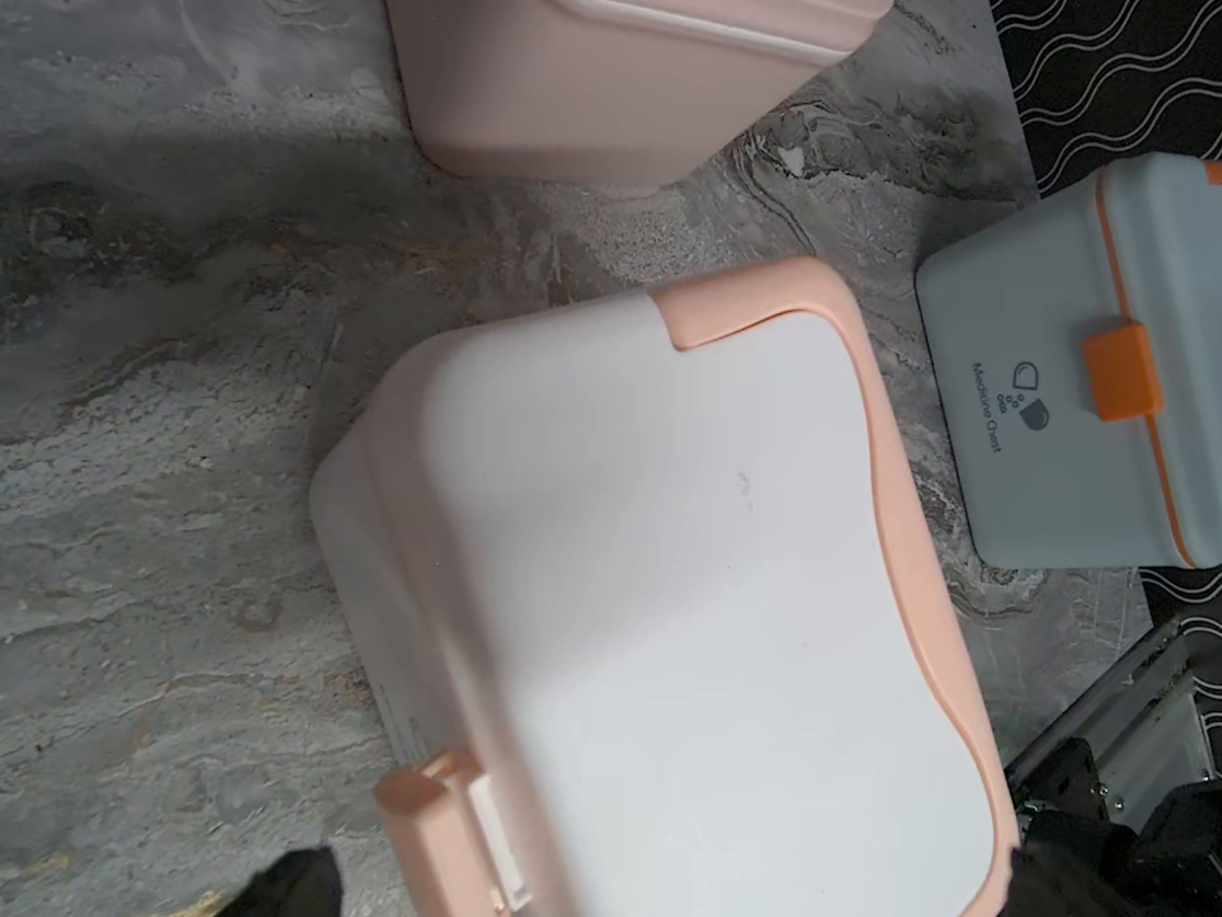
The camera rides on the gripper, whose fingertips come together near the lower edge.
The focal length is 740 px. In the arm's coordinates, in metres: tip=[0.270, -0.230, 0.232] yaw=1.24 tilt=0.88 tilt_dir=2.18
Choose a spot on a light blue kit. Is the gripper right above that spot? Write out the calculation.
Light blue kit: at (1113, 371)
Going straight down, the gripper lands at: (460, 796)
Gap right in the image ≈ 0.354 m
Gap up in the image ≈ 0.166 m
Image right, in the arm's axes = (cos(yaw), sin(yaw)) = (cos(1.24), sin(1.24)) = (0.325, 0.946)
Image up, in the arm's axes = (-sin(yaw), cos(yaw)) = (-0.946, 0.325)
Move = gap right × image right + gap up × image up = 0.354 × (0.325, 0.946) + 0.166 × (-0.946, 0.325) = (-0.042, 0.389) m
Goal = tip + move = (0.270, -0.230) + (-0.042, 0.389) = (0.228, 0.159) m
Distance to move = √((-0.042)² + 0.389²) = 0.391 m
Lined up (within 0.02 m)? 0.391 ≥ 0.02, so no
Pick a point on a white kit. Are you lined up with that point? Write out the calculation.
White kit: at (669, 599)
Going straight down, the gripper lands at: (460, 796)
Gap right in the image ≈ 0.042 m
Gap up in the image ≈ 0.041 m
Image right, in the arm's axes = (cos(yaw), sin(yaw)) = (cos(1.24), sin(1.24)) = (0.325, 0.946)
Image up, in the arm's axes = (-sin(yaw), cos(yaw)) = (-0.946, 0.325)
Move = gap right × image right + gap up × image up = 0.042 × (0.325, 0.946) + 0.041 × (-0.946, 0.325) = (-0.025, 0.053) m
Goal = tip + move = (0.270, -0.230) + (-0.025, 0.053) = (0.245, -0.177) m
Distance to move = √((-0.025)² + 0.053²) = 0.059 m
Lined up (within 0.02 m)? 0.059 ≥ 0.02, so no
